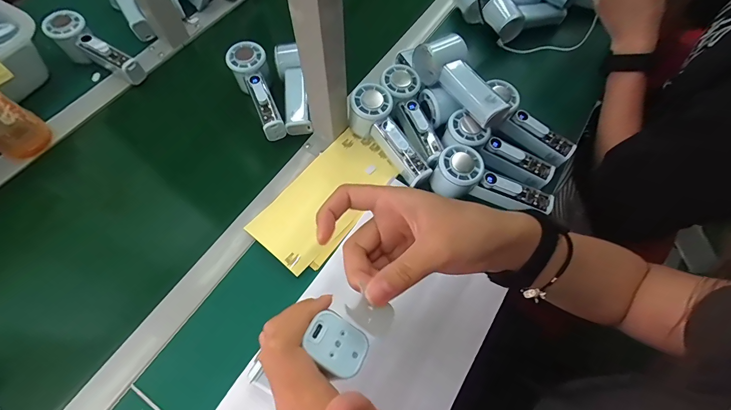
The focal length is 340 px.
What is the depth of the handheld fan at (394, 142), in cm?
47.3
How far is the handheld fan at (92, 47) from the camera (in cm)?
53.5
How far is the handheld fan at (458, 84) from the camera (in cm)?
45.8
